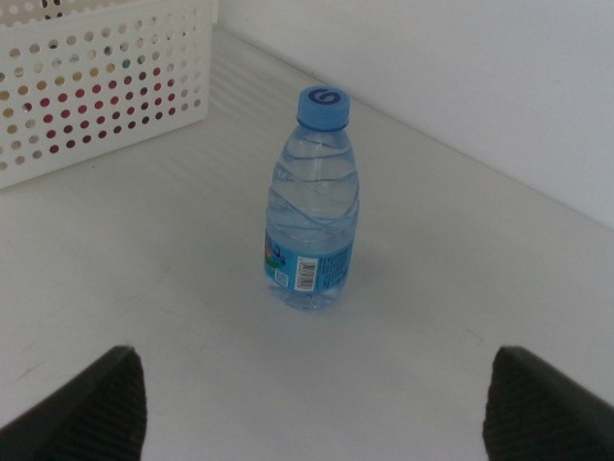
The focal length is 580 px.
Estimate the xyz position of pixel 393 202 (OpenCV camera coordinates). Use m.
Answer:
(0.081, -0.026, 0.545)

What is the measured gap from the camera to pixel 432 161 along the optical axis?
602 mm

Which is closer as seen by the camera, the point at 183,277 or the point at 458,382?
the point at 458,382

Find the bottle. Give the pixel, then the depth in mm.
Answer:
(312, 204), 370 mm

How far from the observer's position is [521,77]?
1.822ft

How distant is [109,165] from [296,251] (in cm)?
25.7

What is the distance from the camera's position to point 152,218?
1.644 ft

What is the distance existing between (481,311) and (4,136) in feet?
1.34

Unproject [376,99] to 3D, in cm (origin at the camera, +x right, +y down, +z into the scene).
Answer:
(8.3, -15.6, 69.3)

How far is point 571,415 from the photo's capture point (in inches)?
3.49

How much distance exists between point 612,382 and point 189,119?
45.6 centimetres

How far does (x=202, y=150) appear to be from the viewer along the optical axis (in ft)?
1.93

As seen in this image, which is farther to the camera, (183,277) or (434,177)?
(434,177)

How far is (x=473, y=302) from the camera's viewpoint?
0.46 meters

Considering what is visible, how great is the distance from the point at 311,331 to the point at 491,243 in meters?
0.19

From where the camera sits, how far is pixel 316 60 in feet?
2.43

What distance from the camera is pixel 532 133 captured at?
0.57 meters

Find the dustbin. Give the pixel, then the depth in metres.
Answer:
(72, 88), 0.496 metres

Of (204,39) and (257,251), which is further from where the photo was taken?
(204,39)
